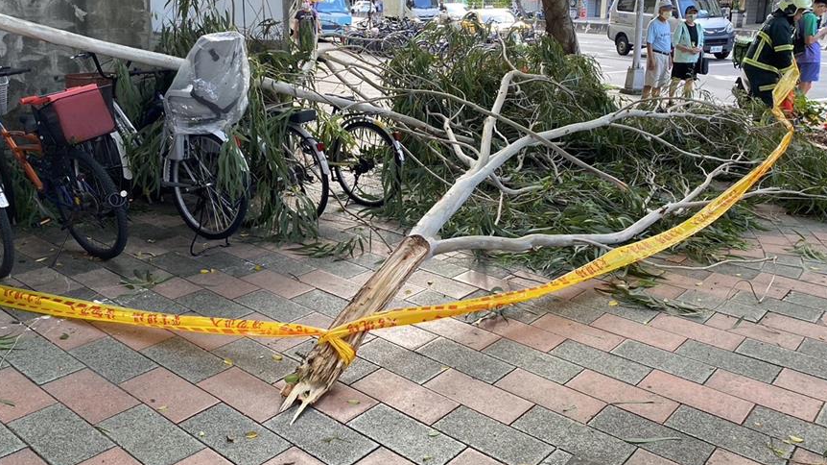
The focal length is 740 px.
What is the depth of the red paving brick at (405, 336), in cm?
351.6
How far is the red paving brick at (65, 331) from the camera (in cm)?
349.2
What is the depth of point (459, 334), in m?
3.570
